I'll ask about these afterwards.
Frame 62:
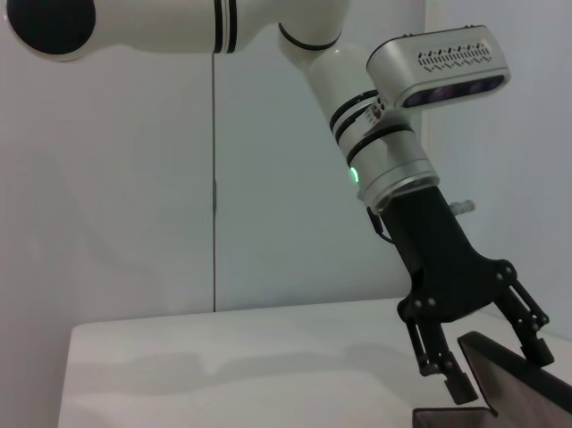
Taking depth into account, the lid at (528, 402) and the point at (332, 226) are 56.2 cm apart.
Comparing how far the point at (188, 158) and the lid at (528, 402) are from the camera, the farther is the point at (188, 158).
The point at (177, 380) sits 54.1 cm from the camera.
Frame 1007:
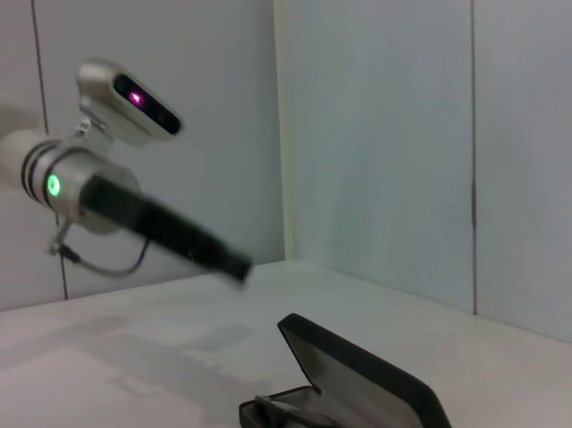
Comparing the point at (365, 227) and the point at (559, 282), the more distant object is the point at (365, 227).
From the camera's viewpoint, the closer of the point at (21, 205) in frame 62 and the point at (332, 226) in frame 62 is the point at (21, 205) in frame 62.
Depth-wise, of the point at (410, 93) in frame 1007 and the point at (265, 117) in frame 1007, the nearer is the point at (410, 93) in frame 1007.
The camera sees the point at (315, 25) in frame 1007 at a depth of 80.2 cm.
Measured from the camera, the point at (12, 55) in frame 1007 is 68.9 cm away.
